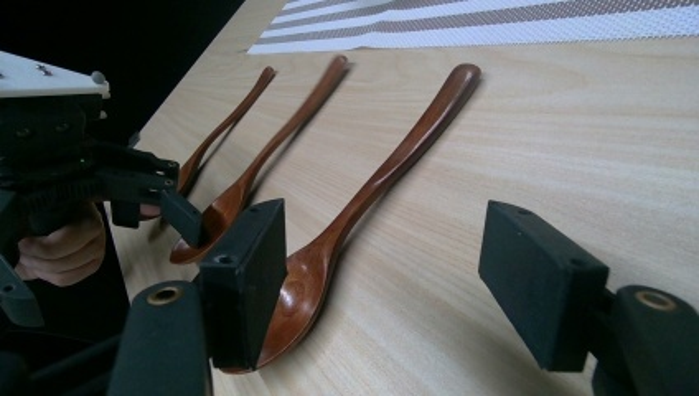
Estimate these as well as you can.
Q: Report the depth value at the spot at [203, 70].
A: 52.7 centimeters
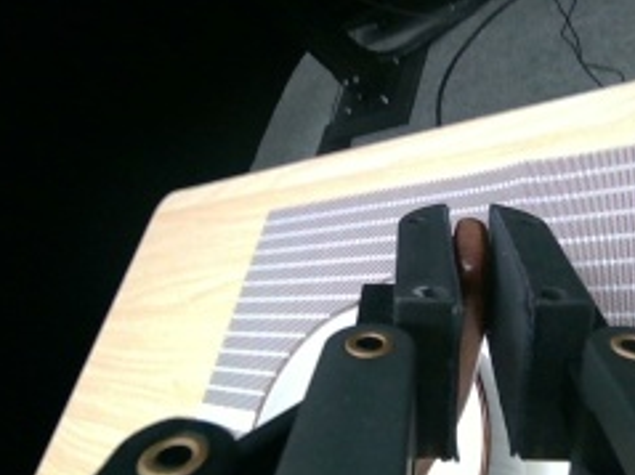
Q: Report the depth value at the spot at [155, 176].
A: 125.7 centimeters
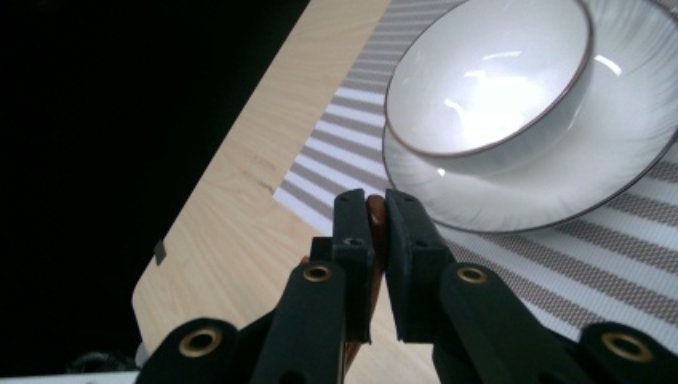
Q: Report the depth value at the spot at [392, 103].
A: 23.1 centimeters
